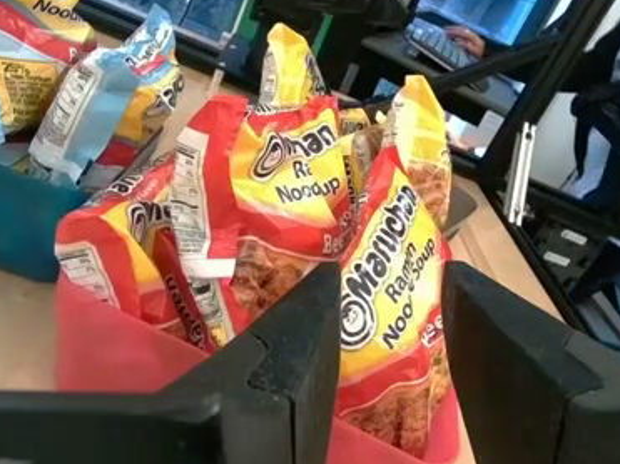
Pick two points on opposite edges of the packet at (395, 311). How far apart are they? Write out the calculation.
Real size ≈ 12.8 cm
Opposite edges: (390, 443), (402, 171)
Size in the image = sqrt((402 - 390)^2 + (443 - 171)^2) = 272 px
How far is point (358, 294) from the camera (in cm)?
21.6
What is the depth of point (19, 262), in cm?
28.3
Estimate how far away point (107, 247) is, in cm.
20.5
